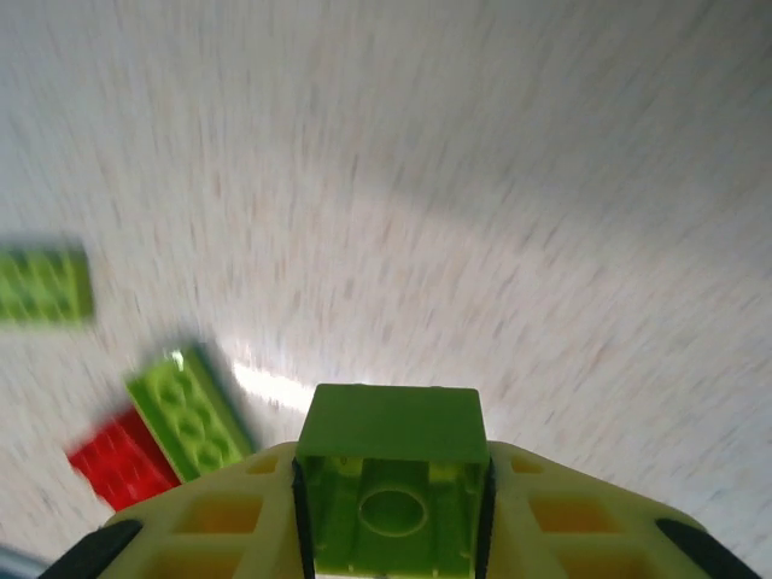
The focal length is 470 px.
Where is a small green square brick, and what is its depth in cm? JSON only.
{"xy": [44, 282], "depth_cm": 19.7}
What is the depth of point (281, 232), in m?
0.19
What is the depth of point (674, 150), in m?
0.17
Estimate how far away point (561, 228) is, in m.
0.18
